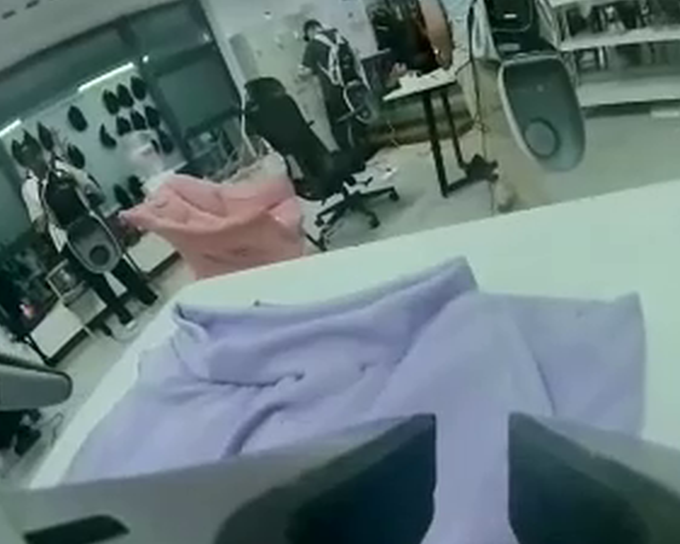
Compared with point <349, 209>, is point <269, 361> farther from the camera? No
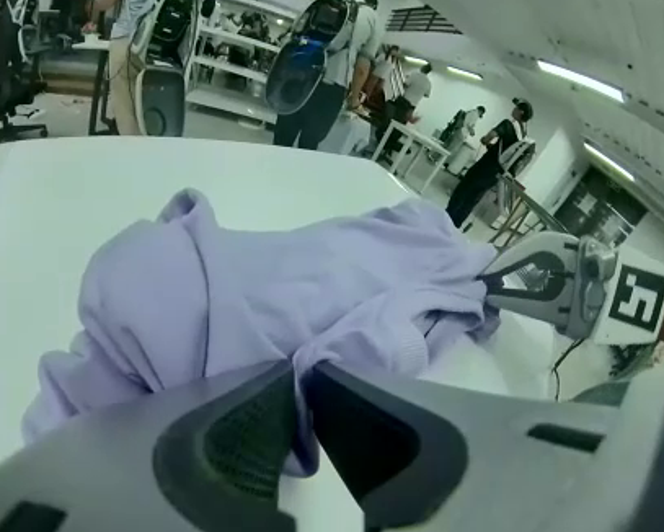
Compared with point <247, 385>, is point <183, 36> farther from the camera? Yes
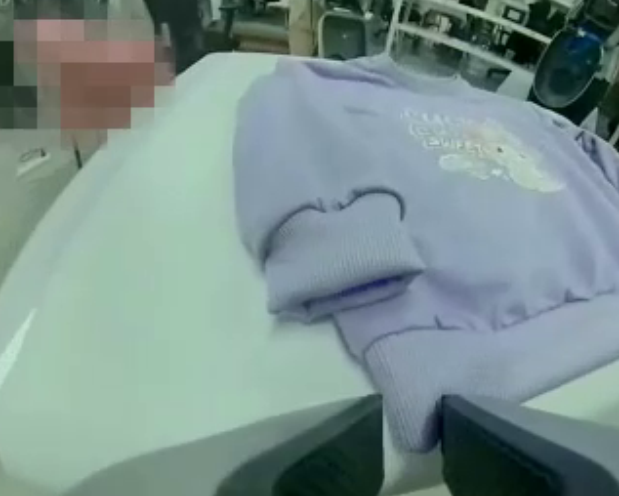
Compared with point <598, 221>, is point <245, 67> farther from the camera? Yes
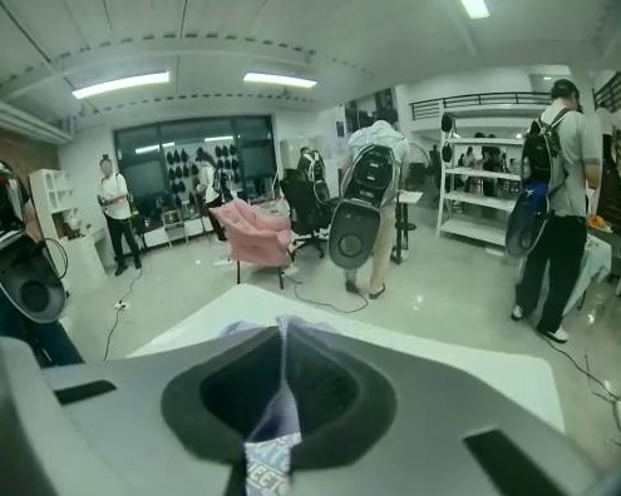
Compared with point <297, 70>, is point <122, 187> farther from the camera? No
